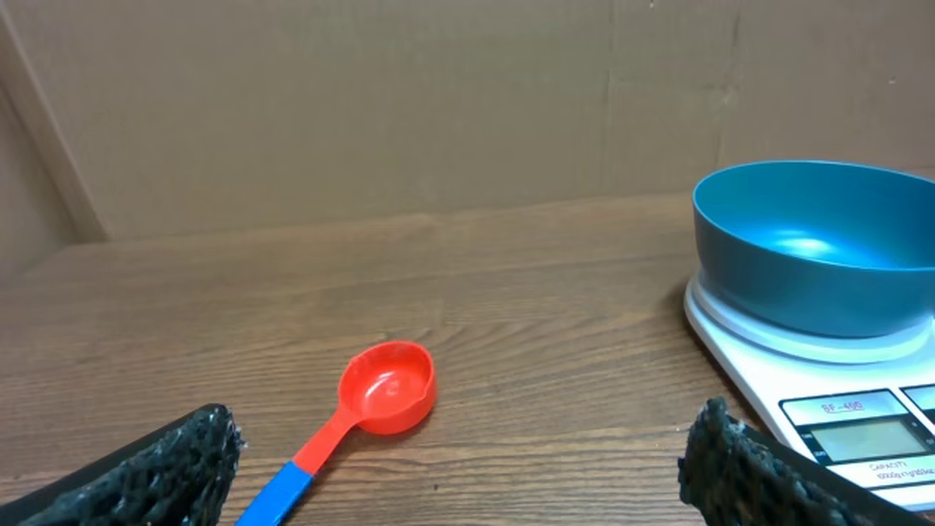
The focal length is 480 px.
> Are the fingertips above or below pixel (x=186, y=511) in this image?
above
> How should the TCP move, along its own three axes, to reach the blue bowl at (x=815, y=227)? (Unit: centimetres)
right: 27.6 centimeters / down: 6.6 centimeters / forward: 27.9 centimeters
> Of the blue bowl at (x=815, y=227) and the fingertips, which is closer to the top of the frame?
the blue bowl at (x=815, y=227)
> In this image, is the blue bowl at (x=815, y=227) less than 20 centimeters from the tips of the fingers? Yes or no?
no
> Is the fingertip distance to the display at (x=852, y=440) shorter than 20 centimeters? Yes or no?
no
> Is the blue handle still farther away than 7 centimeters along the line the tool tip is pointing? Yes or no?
yes
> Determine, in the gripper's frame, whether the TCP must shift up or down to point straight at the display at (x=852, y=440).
down
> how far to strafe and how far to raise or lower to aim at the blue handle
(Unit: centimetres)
left: 10.0 centimeters / down: 15.2 centimeters
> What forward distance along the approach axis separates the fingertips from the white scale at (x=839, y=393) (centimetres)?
roughly 14.3 centimeters
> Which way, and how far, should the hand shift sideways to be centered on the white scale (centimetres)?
right: 21.6 centimeters
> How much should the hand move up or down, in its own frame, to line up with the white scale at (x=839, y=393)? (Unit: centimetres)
down: 11.7 centimeters
